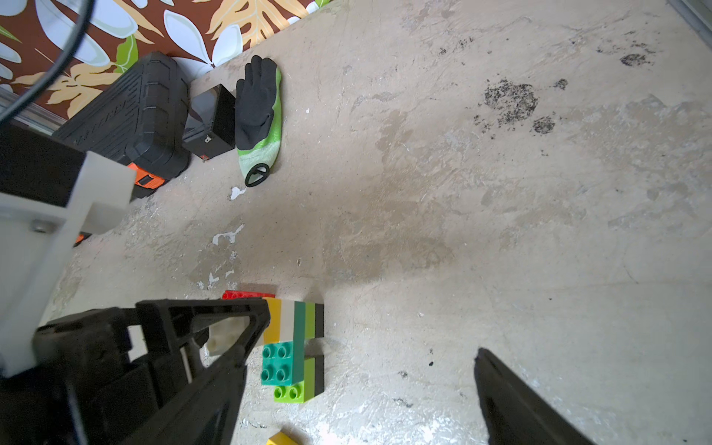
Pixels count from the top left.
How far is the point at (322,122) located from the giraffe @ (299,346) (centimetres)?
28.2 cm
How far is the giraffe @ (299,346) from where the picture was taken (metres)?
0.228 m
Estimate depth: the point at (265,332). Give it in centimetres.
19.5 cm
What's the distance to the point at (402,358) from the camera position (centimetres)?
23.6 cm
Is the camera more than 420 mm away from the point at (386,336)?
No
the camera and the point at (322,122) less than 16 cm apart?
No
